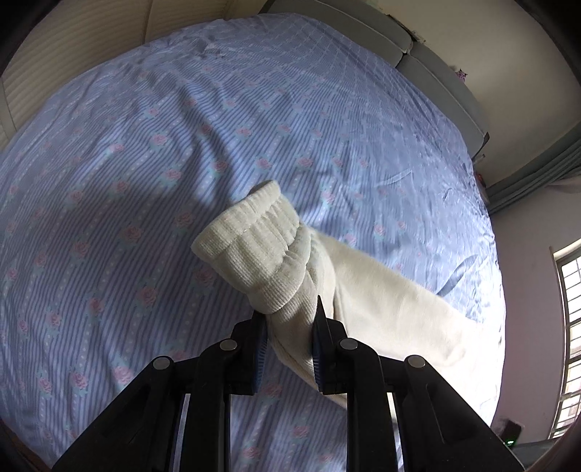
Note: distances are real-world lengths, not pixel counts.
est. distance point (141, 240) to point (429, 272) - 46 cm.
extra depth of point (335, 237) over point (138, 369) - 14 cm.
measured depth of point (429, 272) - 37 cm.
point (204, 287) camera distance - 20 cm.
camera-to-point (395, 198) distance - 39 cm.
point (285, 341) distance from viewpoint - 10 cm.
